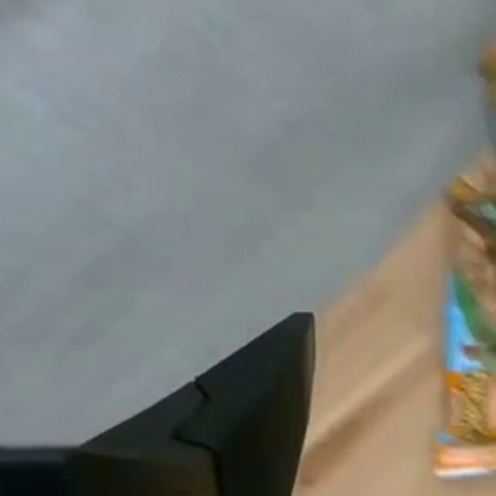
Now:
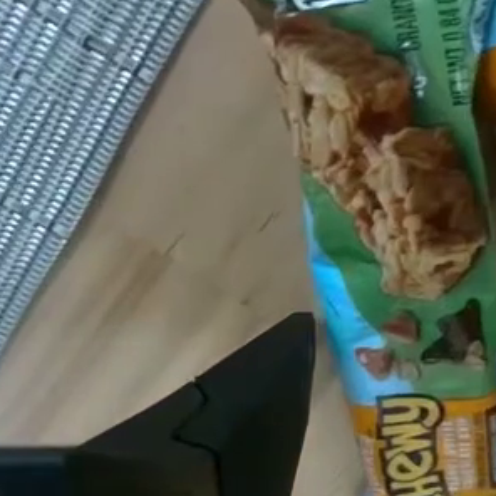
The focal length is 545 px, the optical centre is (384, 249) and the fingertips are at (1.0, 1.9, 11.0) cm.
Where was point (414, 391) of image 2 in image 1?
[481, 367]
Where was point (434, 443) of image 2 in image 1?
[486, 398]
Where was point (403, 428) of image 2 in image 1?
[473, 386]
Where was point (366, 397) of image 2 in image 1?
[456, 368]
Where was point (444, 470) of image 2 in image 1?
[488, 414]
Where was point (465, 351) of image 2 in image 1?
out of view
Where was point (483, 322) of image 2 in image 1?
out of view
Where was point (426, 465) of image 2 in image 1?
[480, 410]
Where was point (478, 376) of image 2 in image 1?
out of view
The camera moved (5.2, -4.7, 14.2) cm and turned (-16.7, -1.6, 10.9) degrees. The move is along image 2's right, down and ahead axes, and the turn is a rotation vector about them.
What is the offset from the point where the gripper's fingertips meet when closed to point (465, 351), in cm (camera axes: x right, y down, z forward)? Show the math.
Same point in image 1: out of view, so can't triangulate
Estimated depth ≈ 9.6 cm
Right of the camera = (x - centre x) × depth / focal length = (465 - 384) × 9.6 / 545 = 1.4 cm
Down from the camera = (y - centre y) × depth / focal length = (351 - 249) × 9.6 / 545 = 1.8 cm
Offset = (right, down, depth) - fingertips = (1.4, 1.8, 9.6) - (1.0, 1.9, 11.0) = (0.4, -0.1, -1.4) cm
Would closing now pinch that exact spot? yes
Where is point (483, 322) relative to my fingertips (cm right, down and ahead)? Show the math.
Same point in image 1: out of view, so can't triangulate
Estimated depth ≈ 9.5 cm
Right of the camera = (x - centre x) × depth / focal length = (483 - 384) × 9.5 / 545 = 1.7 cm
Down from the camera = (y - centre y) × depth / focal length = (322 - 249) × 9.5 / 545 = 1.3 cm
Offset = (right, down, depth) - fingertips = (1.7, 1.3, 9.5) - (1.0, 1.9, 11.0) = (0.7, -0.6, -1.5) cm
Would closing now pinch that exact spot? maybe
